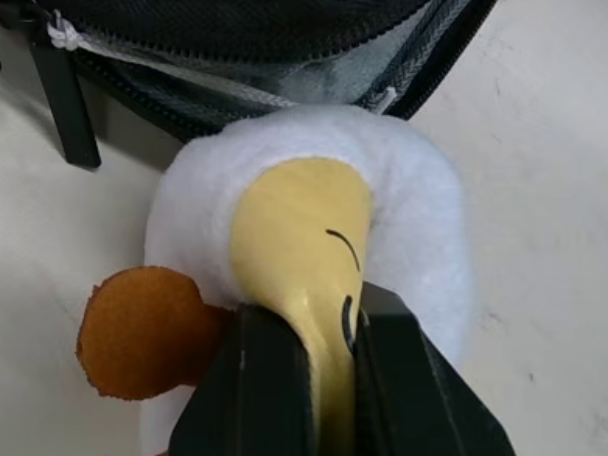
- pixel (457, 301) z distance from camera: 108 mm
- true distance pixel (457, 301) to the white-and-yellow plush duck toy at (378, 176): 26 mm
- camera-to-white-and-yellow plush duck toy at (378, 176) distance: 102 mm
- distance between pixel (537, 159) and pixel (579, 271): 31 mm
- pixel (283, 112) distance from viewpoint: 106 mm
